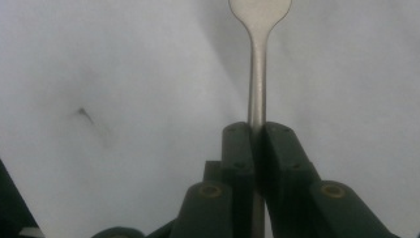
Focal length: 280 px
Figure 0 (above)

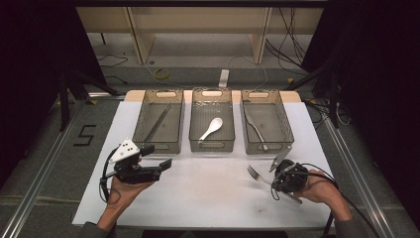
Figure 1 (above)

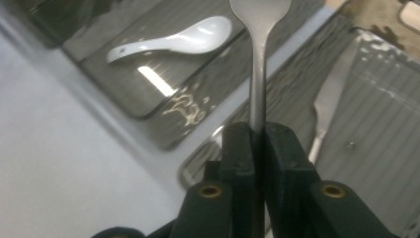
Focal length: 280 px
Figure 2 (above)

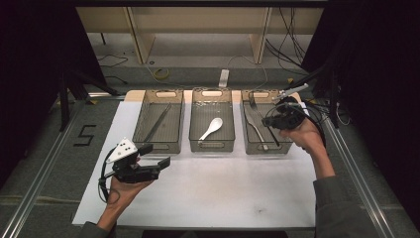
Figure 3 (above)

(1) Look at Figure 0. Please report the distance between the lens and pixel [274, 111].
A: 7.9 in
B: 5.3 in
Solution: B: 5.3 in
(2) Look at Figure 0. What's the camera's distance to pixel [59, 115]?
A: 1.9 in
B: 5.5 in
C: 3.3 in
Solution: B: 5.5 in
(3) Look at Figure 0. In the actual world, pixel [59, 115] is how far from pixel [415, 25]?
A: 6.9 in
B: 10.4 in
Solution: A: 6.9 in
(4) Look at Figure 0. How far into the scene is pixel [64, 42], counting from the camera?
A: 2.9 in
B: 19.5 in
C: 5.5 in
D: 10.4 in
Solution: C: 5.5 in
